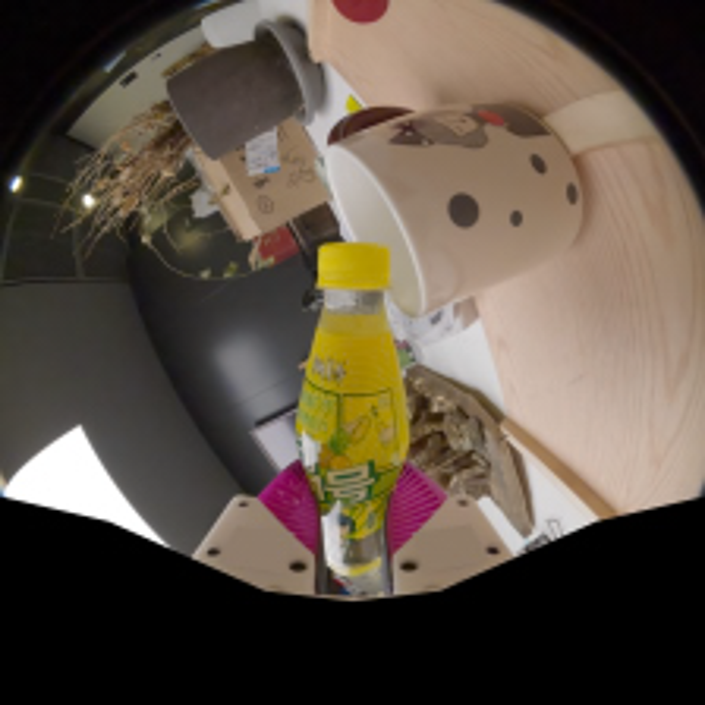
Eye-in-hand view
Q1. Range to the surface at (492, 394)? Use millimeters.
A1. 347 millimeters

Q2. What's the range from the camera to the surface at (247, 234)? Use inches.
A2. 25.8 inches

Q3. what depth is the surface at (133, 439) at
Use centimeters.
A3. 153.9 centimeters

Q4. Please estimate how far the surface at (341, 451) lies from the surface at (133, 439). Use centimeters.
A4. 233.1 centimeters

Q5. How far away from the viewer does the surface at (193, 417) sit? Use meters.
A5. 2.461 meters

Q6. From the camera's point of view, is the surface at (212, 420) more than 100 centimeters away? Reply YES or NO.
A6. YES

